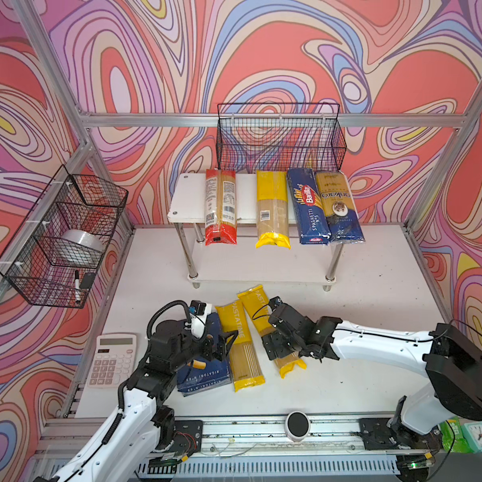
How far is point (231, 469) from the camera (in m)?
0.706
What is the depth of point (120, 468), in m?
0.525
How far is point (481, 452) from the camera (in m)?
0.720
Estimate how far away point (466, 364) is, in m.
0.477
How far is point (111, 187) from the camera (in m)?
0.864
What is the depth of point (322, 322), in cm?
63.5
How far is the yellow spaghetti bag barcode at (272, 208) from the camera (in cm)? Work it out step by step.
True span ≈ 8.2 cm
Endpoints: (256, 208), (288, 208)
Span in the image = 288 - 256 = 32 px
Focal length ≈ 290 px
Depth = focal length · true span / span in the image = 290 · 8.2 / 32 = 74.3 cm
